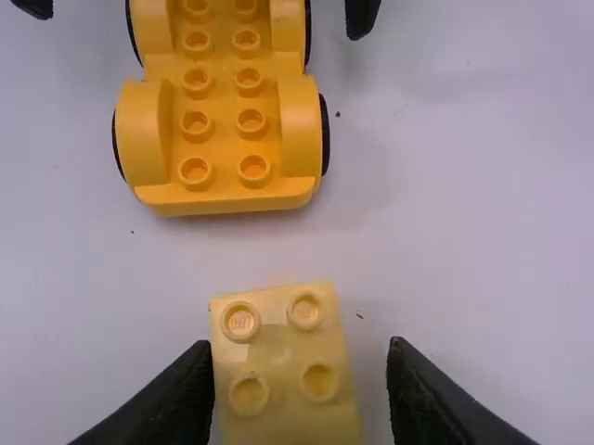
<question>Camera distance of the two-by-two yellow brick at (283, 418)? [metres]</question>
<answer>The two-by-two yellow brick at (283, 418) lies at roughly 0.082 m from the camera.</answer>
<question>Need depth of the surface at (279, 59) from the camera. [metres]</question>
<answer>The depth of the surface at (279, 59) is 0.120 m.</answer>
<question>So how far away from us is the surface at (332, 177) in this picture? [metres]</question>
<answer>The distance between the lens and the surface at (332, 177) is 0.130 m.</answer>
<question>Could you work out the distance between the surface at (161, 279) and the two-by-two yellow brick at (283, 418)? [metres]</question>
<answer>A string stretched from the surface at (161, 279) to the two-by-two yellow brick at (283, 418) would measure 0.057 m.</answer>
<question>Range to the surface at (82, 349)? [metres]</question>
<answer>The range from the camera to the surface at (82, 349) is 0.105 m.</answer>
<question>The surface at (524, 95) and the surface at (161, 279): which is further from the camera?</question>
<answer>Between the surface at (524, 95) and the surface at (161, 279), the one lying at greater depth is the surface at (524, 95).</answer>
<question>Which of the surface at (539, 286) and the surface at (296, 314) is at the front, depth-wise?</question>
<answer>Of the surface at (539, 286) and the surface at (296, 314), the one in front from the camera's view is the surface at (296, 314).</answer>
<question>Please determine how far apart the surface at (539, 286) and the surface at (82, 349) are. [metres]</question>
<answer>As the crow flies, the surface at (539, 286) to the surface at (82, 349) is 0.144 m.</answer>
